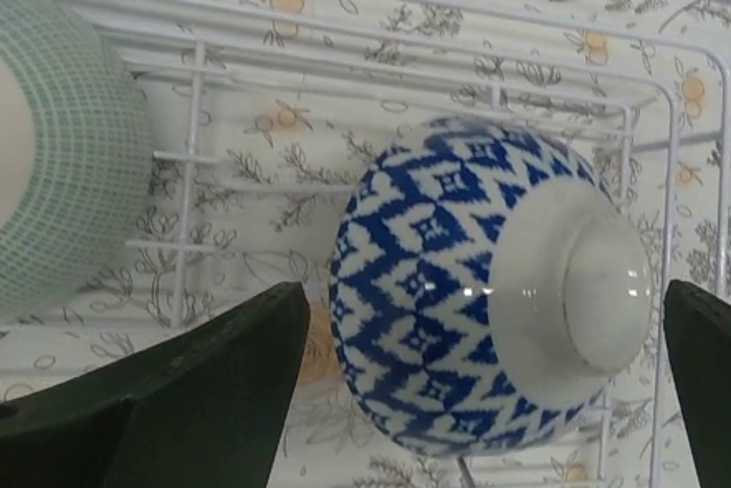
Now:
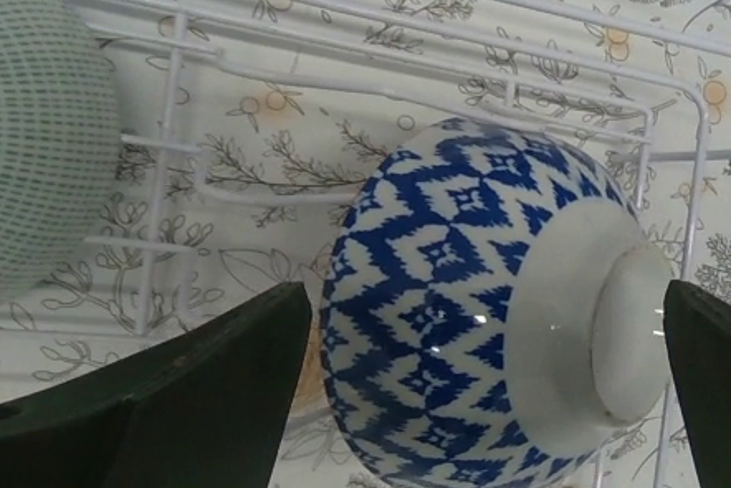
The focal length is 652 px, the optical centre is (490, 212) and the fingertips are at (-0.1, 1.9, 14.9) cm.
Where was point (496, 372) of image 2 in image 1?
[483, 328]
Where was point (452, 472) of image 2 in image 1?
[451, 423]
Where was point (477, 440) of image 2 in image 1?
[470, 391]
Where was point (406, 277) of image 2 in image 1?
[400, 250]
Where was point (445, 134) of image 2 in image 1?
[432, 131]
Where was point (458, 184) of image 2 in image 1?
[443, 169]
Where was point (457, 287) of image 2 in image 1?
[444, 254]
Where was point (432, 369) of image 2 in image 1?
[426, 328]
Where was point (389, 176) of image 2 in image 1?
[384, 168]
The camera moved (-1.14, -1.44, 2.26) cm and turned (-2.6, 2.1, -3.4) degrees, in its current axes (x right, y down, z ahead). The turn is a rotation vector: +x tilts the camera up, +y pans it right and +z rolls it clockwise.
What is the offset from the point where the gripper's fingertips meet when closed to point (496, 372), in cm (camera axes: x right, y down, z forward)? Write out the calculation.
In image 1: (483, 328)
Lens distortion: small
With the camera's turn undone = (483, 328) rotated by (2.6, -2.1, 3.4) degrees = (453, 297)
Parallax in y = 297 - 372 = -75 px
Pixels from centre = 297 - 212 = 85 px
Depth = (focal length * move down - pixels from centre * move ahead) / parallax = (652 * (-1.44) - 85 * 2.26) / (-75) = (-938.88 - 192.1) / (-75) = -1130.98 / (-75) = 15.1 cm
Right of the camera = (x - centre x) * depth / focal length = (496 - 490) * 15.1 / 652 = 0.1 cm
Down from the camera = (y - centre y) * depth / focal length = (372 - 212) * 15.1 / 652 = 3.7 cm
From the fingertips = (right, down, depth) - fingertips = (0.1, 3.7, 15.1) - (-0.1, 1.9, 14.9) = (0.2, 1.8, 0.2) cm
Between the fingers? maybe
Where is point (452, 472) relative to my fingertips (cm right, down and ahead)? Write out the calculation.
In image 1: (451, 423)
Lens distortion: small
With the camera's turn undone = (451, 423) rotated by (2.6, -2.1, 3.4) degrees = (416, 388)
Parallax in y = 388 - 472 = -84 px
Pixels from centre = 388 - 212 = 176 px
Depth = (focal length * move down - pixels from centre * move ahead) / parallax = (652 * (-1.44) - 176 * 2.26) / (-84) = (-938.88 - 397.76) / (-84) = -1336.64 / (-84) = 15.9 cm
Right of the camera = (x - centre x) * depth / focal length = (452 - 490) * 15.9 / 652 = -0.9 cm
Down from the camera = (y - centre y) * depth / focal length = (472 - 212) * 15.9 / 652 = 6.3 cm
From the fingertips = (right, down, depth) - fingertips = (-0.9, 6.3, 15.9) - (-0.1, 1.9, 14.9) = (-0.8, 4.4, 1.0) cm
Between the fingers? no
